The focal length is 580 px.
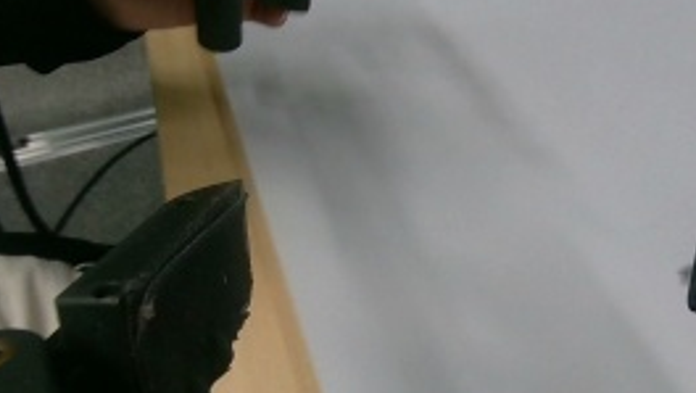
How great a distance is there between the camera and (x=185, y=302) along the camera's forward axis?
0.248 ft

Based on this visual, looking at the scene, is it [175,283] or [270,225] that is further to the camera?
[270,225]

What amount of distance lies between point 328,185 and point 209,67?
0.582ft

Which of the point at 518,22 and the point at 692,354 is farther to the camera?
the point at 518,22

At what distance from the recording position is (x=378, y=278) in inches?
11.28

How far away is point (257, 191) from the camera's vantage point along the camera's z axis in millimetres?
341

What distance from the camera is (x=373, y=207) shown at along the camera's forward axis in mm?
318

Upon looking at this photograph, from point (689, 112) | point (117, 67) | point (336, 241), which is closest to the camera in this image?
point (336, 241)

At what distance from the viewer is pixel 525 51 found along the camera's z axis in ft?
1.288

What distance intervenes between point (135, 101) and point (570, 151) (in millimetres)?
1313

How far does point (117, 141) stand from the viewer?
53.90 inches

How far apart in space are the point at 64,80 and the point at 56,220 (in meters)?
0.485

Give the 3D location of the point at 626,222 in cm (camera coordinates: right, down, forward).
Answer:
(14.7, 1.4, 28.7)

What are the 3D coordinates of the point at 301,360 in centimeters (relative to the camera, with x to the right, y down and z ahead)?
(-2.1, 7.8, 28.0)

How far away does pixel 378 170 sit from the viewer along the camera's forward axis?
0.336m

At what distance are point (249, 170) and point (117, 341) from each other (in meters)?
0.289

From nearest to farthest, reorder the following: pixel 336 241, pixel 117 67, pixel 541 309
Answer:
pixel 541 309 < pixel 336 241 < pixel 117 67

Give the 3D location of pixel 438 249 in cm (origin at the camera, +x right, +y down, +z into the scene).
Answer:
(4.8, 2.7, 29.3)

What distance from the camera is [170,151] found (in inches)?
15.58

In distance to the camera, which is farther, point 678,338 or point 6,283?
point 6,283

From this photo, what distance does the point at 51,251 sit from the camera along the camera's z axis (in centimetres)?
42.6

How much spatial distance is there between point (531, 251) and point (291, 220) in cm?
12.9

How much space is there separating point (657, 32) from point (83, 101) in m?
1.390
